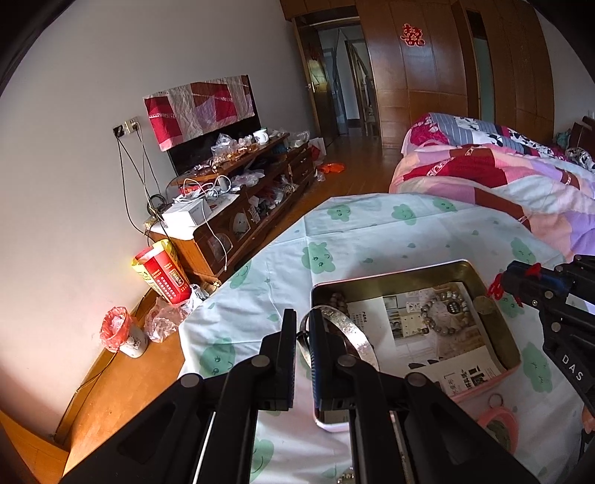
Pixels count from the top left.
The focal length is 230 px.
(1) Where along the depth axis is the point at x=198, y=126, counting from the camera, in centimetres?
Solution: 115.8 cm
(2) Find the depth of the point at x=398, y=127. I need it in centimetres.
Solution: 244.2 cm
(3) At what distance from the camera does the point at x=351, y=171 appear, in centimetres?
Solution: 223.1 cm
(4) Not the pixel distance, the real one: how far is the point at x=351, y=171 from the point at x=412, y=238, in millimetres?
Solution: 2106 mm
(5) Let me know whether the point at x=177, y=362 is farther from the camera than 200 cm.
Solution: no
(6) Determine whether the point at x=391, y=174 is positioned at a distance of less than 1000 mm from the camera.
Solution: no
